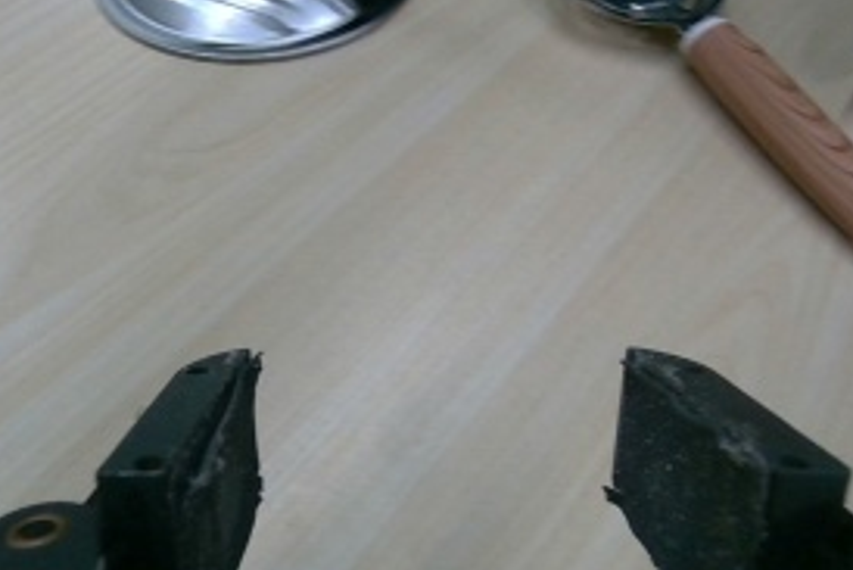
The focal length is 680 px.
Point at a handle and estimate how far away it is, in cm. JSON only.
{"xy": [764, 101], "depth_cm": 25.3}
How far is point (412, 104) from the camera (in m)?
0.268
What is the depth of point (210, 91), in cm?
26.8
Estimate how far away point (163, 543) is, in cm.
6.5
